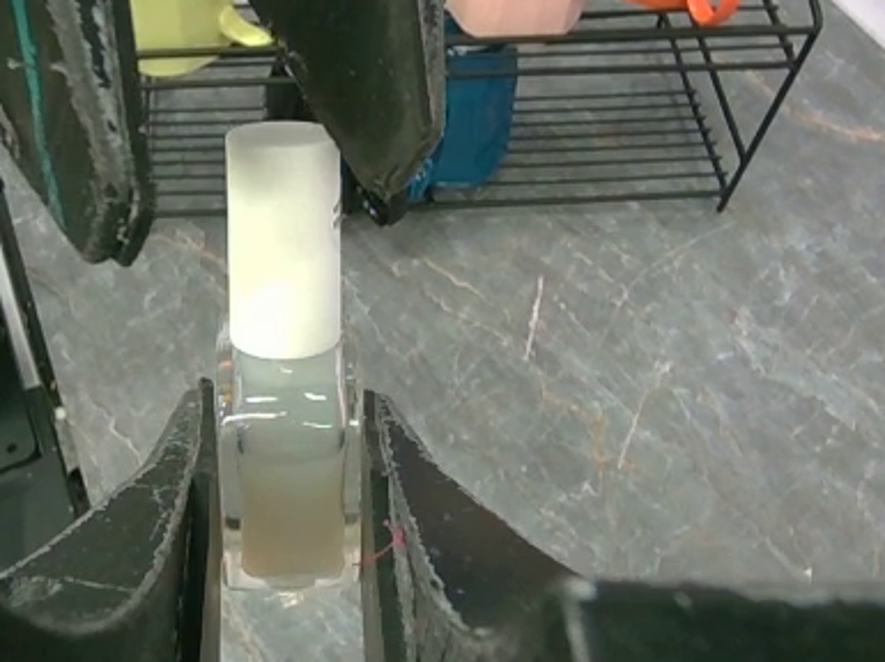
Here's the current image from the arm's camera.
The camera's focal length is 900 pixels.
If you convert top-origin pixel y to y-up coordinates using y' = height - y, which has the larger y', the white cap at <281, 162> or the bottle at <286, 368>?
The white cap.
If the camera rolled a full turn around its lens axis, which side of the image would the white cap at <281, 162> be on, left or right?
Left.
